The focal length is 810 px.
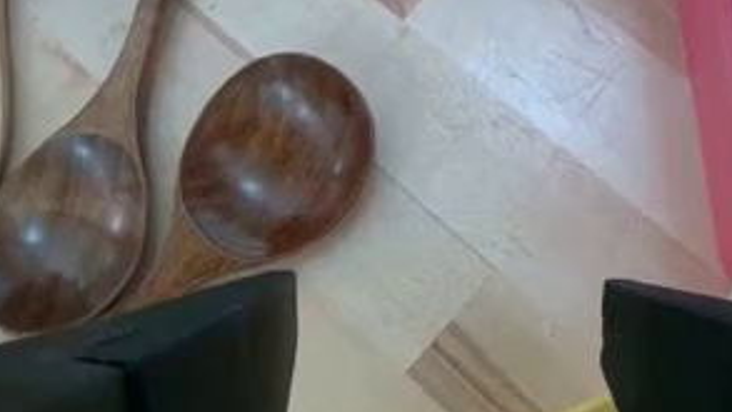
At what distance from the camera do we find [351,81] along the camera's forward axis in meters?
0.277

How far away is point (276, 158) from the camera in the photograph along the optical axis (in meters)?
0.252

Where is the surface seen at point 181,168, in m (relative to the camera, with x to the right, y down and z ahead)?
(-0.060, -0.012, 0.265)

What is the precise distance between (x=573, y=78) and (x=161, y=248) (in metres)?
0.148

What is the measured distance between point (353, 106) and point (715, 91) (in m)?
0.112

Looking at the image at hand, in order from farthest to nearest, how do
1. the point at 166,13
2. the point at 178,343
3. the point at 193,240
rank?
the point at 166,13 → the point at 193,240 → the point at 178,343

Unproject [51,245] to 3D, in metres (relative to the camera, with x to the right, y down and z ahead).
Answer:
(-0.100, 0.012, 0.261)

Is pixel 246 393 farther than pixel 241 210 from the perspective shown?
No

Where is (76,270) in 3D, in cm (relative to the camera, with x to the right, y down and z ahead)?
(-9.2, 2.0, 26.0)

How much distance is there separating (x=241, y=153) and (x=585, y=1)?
4.92 inches

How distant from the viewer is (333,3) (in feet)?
0.927

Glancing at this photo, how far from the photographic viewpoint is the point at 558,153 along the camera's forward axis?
0.262m

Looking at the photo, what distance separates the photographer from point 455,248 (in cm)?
26.2

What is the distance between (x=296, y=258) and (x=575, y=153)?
97 millimetres

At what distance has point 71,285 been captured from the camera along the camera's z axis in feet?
0.851

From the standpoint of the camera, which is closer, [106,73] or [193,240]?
[193,240]

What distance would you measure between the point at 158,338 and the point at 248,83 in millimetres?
197

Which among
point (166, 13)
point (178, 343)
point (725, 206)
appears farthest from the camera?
point (166, 13)

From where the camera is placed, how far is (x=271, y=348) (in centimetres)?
9.8

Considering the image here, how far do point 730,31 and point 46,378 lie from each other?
8.59 inches

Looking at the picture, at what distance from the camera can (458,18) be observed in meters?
0.274

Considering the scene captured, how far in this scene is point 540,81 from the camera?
0.874 feet

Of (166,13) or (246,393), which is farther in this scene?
(166,13)
